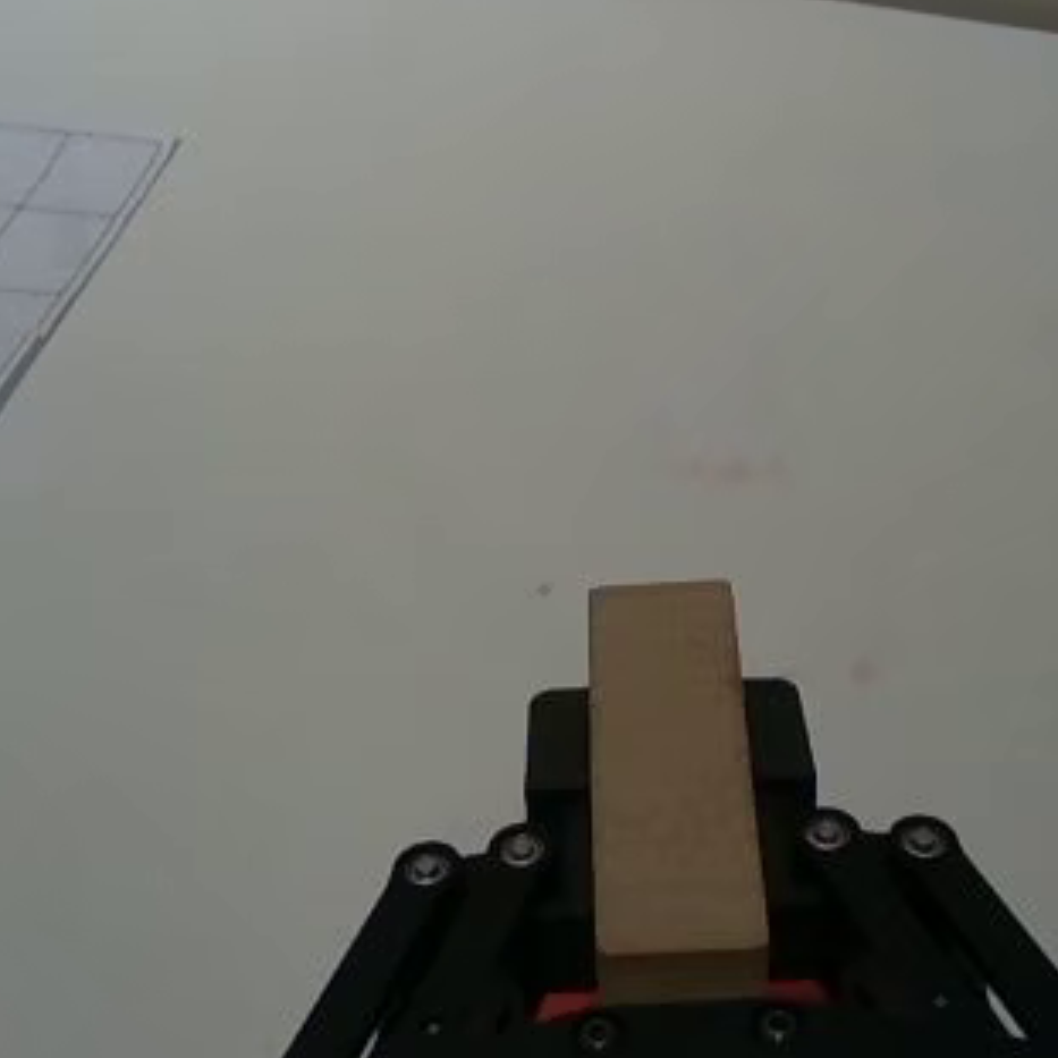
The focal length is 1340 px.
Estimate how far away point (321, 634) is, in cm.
27.0
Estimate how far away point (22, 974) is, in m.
0.23
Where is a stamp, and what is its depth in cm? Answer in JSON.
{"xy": [675, 770], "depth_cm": 14.7}
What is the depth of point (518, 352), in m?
0.32
